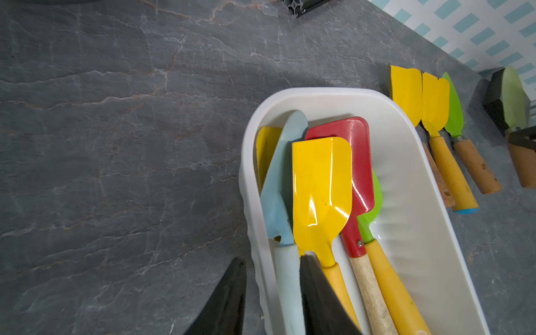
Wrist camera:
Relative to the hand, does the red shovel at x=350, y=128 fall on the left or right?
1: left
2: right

2

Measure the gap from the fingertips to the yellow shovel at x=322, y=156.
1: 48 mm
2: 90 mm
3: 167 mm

2

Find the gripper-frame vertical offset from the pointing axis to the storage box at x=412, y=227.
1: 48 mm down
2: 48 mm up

1

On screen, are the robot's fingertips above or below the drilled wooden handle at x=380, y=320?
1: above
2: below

1

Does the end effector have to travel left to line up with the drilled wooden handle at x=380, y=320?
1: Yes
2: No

2

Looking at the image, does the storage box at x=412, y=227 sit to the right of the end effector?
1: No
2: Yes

2

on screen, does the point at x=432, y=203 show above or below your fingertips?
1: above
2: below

1

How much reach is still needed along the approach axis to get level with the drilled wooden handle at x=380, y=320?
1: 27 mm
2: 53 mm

1

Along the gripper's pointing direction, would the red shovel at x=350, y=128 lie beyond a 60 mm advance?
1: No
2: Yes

2

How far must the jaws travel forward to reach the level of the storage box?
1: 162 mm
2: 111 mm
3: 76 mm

3

